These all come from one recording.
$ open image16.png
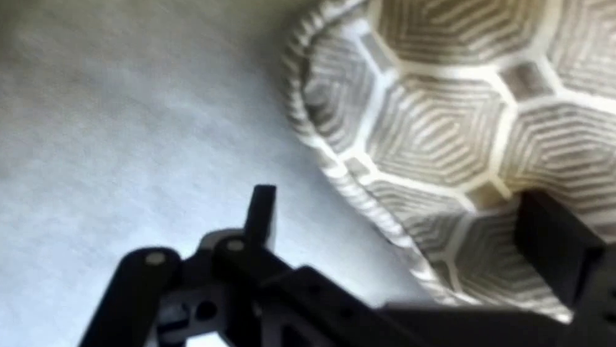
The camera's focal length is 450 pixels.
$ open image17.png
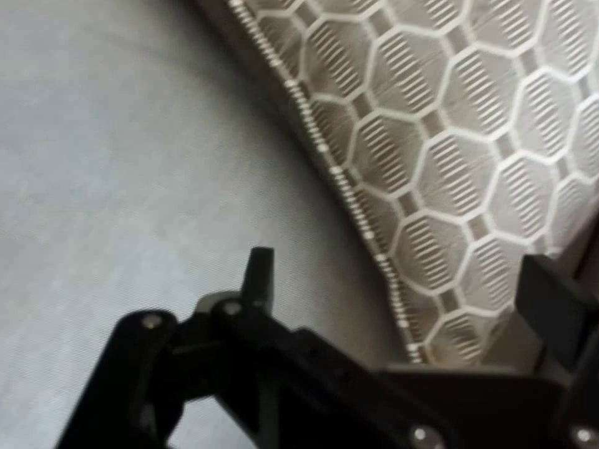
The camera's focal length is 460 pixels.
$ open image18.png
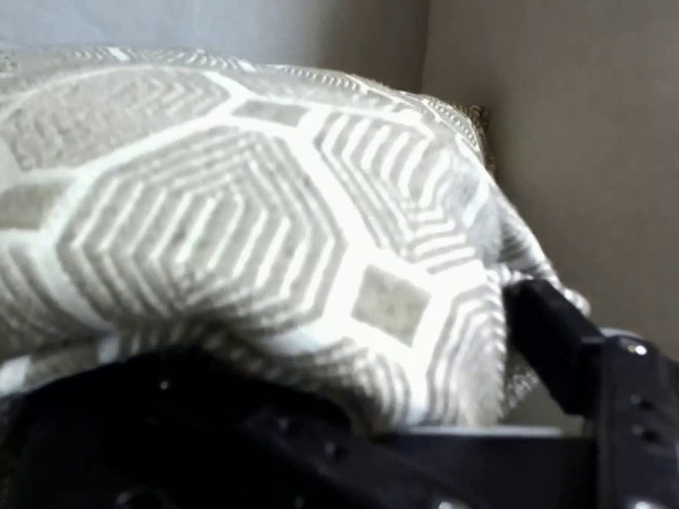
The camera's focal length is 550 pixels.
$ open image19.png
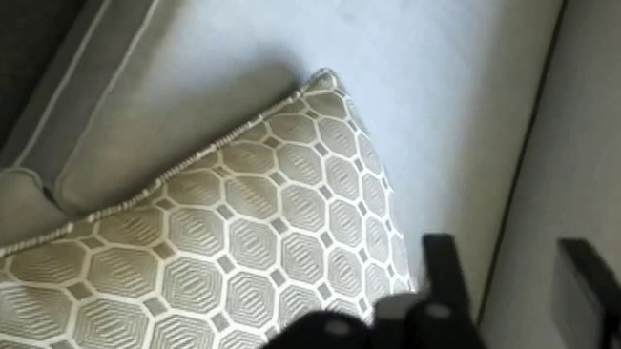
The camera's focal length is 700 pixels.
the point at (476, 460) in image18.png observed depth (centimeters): 9.2
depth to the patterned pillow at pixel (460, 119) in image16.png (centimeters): 14.6
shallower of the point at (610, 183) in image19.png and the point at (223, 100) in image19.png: point at (223, 100) in image19.png
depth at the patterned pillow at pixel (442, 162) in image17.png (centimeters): 26.6
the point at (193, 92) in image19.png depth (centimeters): 69.9
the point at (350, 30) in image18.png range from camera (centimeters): 63.9
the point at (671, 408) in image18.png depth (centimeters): 9.8
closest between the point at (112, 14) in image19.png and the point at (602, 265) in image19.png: point at (602, 265) in image19.png
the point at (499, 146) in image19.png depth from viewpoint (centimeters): 100.9
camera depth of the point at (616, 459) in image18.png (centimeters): 8.2
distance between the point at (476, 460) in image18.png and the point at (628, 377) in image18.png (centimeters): 3.8
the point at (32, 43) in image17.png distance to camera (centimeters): 33.9
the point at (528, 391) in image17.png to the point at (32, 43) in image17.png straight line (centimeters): 38.5
